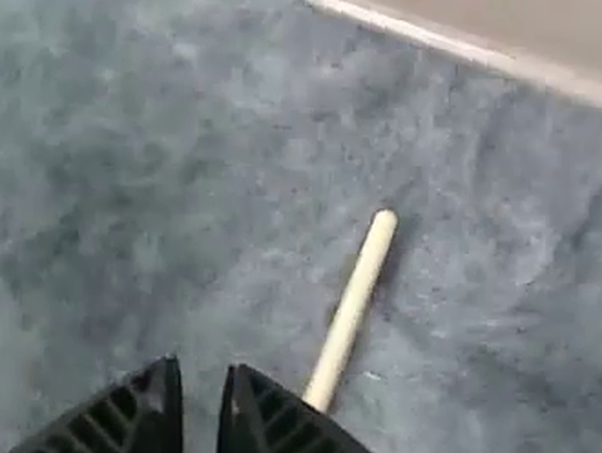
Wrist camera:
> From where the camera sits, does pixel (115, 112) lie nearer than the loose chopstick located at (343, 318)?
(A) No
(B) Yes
(A)
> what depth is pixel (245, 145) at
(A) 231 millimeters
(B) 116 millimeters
(A)
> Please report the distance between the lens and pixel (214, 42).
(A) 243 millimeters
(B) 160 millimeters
(A)
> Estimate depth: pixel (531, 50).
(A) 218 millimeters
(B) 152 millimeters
(A)
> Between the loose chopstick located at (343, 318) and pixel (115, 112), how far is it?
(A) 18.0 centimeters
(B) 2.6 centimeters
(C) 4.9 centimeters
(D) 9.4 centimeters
(D)
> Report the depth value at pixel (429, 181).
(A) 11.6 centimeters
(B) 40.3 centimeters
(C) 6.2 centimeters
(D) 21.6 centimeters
(D)
